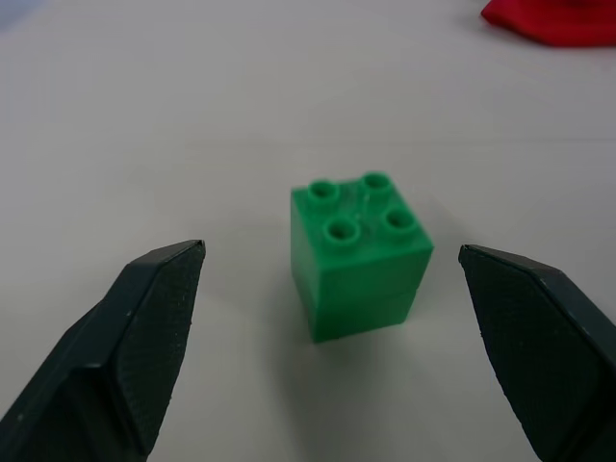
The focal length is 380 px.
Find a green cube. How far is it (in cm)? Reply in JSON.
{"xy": [357, 251], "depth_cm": 11.0}
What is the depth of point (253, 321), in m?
0.13
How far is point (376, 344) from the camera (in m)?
0.13
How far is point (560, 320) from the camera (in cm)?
6.4
